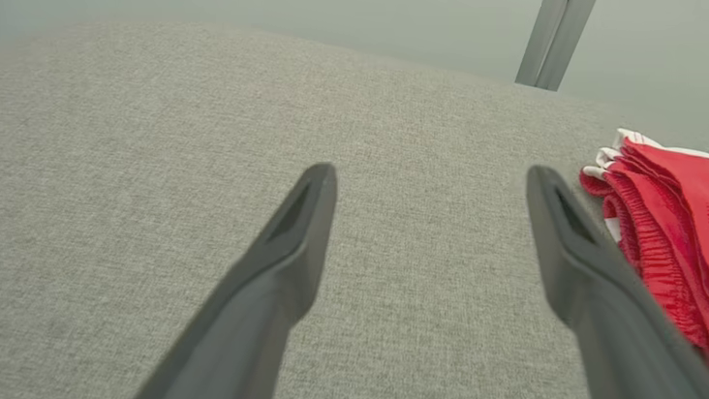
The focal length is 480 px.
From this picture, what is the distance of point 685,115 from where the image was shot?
2.332 ft

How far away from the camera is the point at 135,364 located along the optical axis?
0.196 metres

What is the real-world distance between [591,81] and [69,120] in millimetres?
705

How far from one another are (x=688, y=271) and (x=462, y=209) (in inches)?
4.63

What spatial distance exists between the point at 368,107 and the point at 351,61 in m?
0.093

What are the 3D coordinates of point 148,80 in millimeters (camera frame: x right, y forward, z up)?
(-145, 348, 86)

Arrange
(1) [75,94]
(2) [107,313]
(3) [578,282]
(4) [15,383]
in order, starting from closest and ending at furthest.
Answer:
(3) [578,282]
(4) [15,383]
(2) [107,313]
(1) [75,94]

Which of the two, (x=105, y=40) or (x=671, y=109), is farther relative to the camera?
(x=671, y=109)

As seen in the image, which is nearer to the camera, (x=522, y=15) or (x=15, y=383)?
(x=15, y=383)

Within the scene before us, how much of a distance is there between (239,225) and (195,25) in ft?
0.926

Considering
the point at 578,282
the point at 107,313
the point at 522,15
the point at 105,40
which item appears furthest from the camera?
the point at 522,15

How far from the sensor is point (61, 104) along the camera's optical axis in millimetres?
319

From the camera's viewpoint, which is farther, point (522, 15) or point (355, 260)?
point (522, 15)

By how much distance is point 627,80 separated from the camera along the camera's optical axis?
27.41 inches

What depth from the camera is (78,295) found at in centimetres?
21.4

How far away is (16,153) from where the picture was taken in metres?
0.277

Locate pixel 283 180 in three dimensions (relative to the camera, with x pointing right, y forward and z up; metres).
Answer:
(-0.039, 0.276, 0.012)

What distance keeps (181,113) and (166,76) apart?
0.188 feet

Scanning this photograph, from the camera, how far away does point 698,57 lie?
0.649 m

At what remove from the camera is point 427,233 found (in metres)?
0.255

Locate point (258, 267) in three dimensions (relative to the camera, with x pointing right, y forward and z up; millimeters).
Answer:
(-15, 79, -11)

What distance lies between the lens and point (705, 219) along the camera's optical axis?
0.212m

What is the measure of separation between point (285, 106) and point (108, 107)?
110mm
